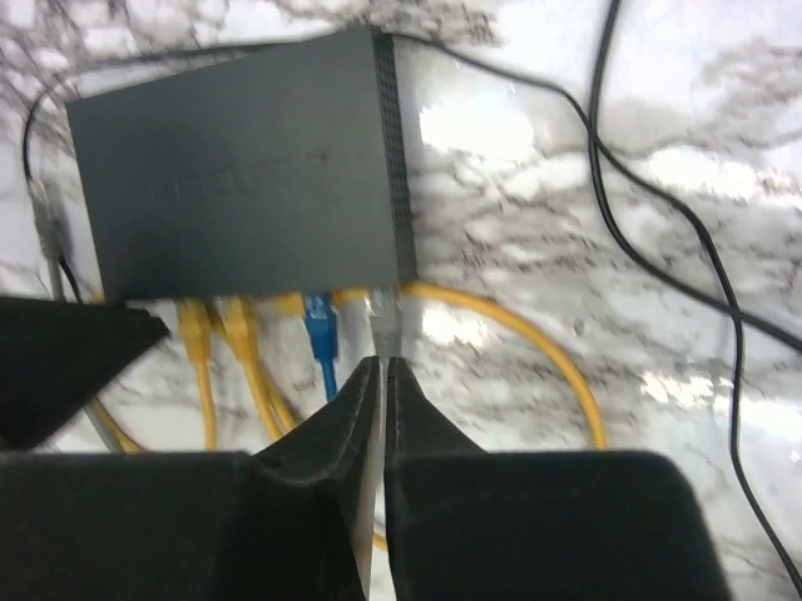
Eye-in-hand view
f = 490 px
- How much jaw opening does the switch require in centimeters? Round it. Digits only.
= 10
- Work out how far the grey plug is from the camera's viewpoint. Use centimeters. Round it. Digits only.
= 21
